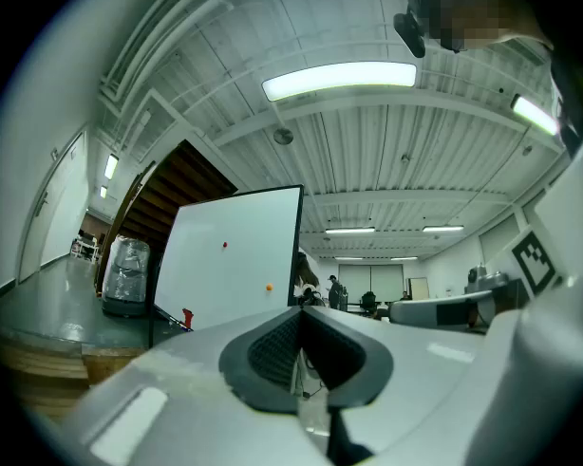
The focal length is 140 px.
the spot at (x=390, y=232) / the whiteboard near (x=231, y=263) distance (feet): 14.3
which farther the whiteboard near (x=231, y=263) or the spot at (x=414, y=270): spot at (x=414, y=270)
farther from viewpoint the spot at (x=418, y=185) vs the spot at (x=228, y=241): spot at (x=418, y=185)
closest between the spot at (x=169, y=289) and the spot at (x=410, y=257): spot at (x=169, y=289)
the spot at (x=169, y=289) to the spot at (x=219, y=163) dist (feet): 5.6
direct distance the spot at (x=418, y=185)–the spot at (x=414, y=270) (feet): 12.9
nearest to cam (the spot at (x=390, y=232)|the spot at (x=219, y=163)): spot at (x=219, y=163)
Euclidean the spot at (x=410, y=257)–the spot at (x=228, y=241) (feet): 18.3
